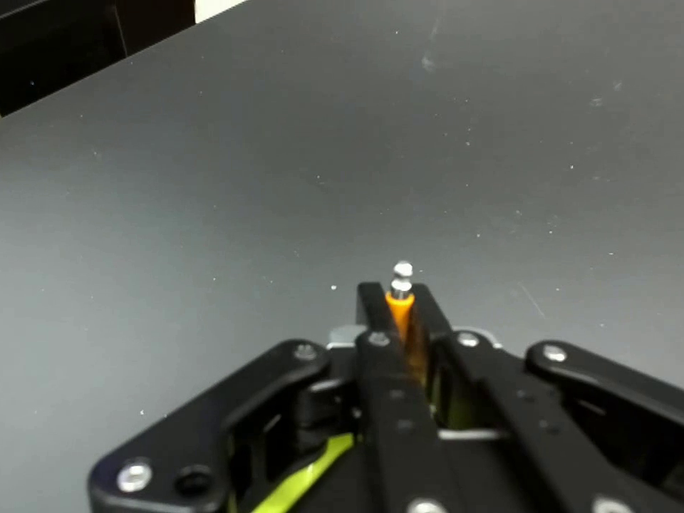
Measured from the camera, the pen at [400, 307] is 0.16 m away.
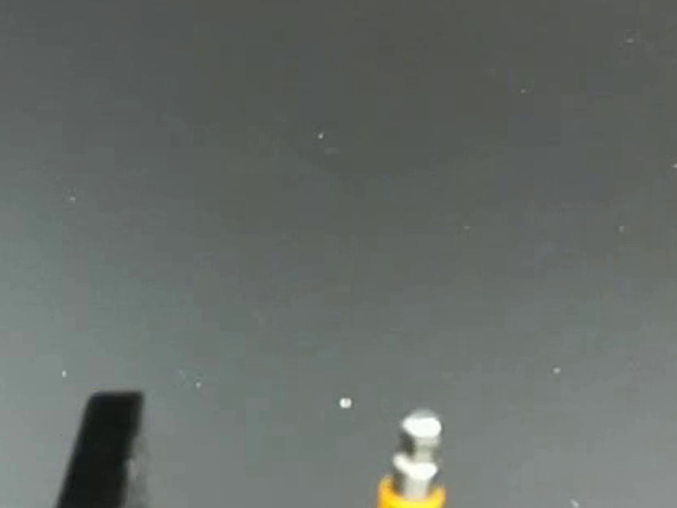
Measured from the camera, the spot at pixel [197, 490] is 0.28 m away.
